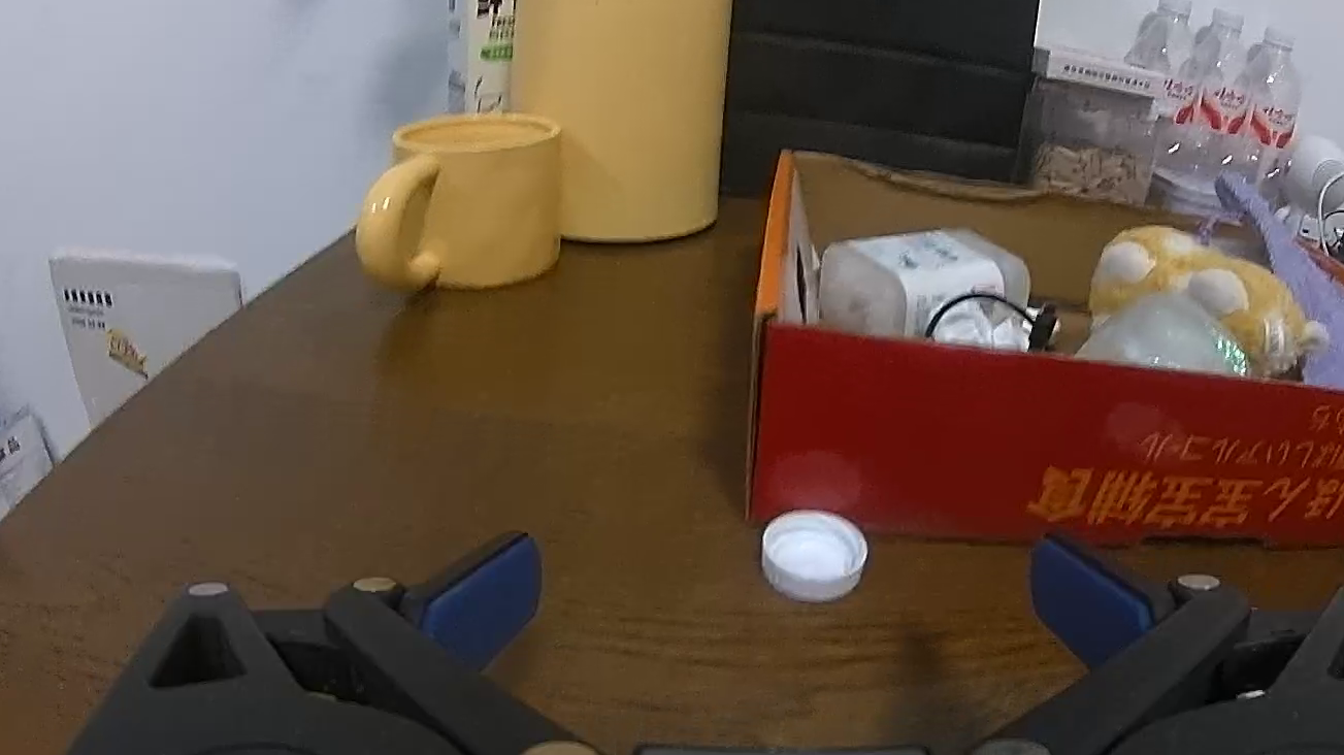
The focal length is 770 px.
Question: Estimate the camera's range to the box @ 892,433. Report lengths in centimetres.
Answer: 21.5 cm.

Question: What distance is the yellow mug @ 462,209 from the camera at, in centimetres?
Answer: 35.8 cm from the camera.

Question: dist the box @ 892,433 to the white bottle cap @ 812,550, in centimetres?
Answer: They're about 4.0 cm apart.

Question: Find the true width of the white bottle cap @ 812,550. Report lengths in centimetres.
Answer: 3.0 cm, roughly.

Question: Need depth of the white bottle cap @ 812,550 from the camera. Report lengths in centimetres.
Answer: Roughly 21.4 cm from the viewpoint.

